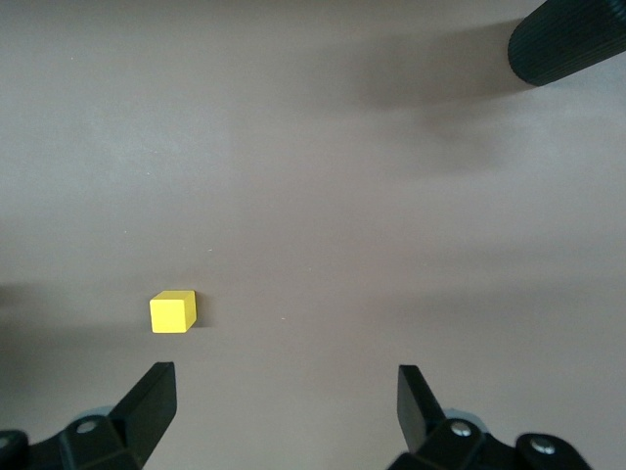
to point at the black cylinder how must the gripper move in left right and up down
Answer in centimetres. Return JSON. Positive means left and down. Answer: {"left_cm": -27.7, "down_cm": -24.1}
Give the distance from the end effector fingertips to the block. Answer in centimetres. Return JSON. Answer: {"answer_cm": 41.4}
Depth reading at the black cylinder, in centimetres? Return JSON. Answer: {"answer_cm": 39.5}
